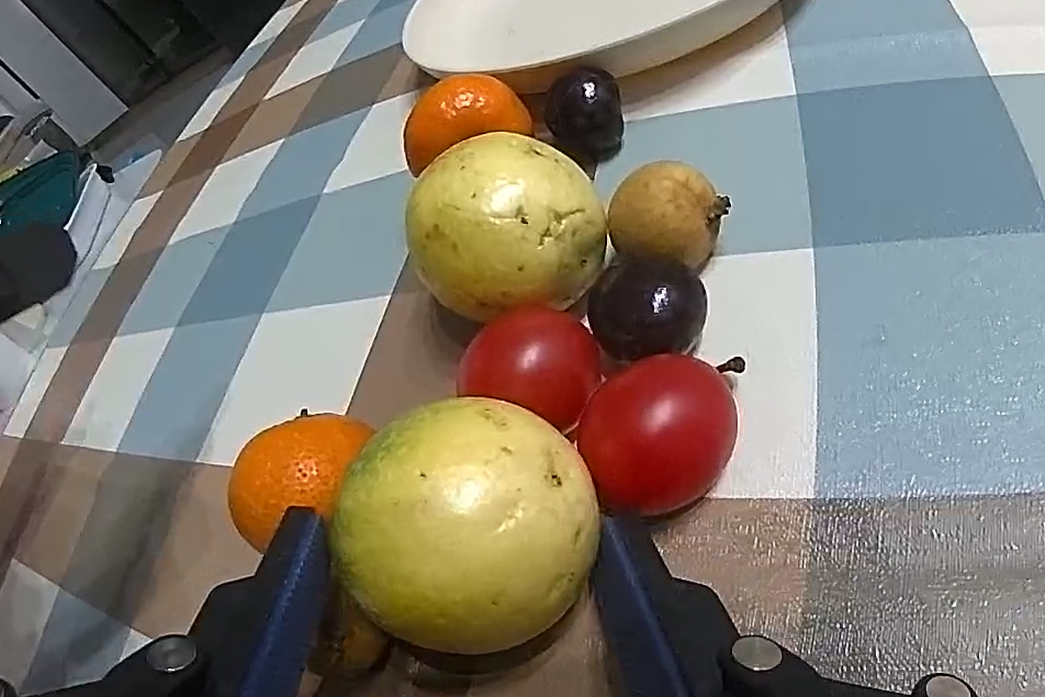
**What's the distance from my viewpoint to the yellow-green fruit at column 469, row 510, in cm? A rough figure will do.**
10 centimetres.

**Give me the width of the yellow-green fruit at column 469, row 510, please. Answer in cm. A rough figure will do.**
5 centimetres.

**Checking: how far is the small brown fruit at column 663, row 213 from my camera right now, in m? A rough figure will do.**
0.15 metres.

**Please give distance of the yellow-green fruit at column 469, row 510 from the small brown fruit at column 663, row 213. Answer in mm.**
85 millimetres.

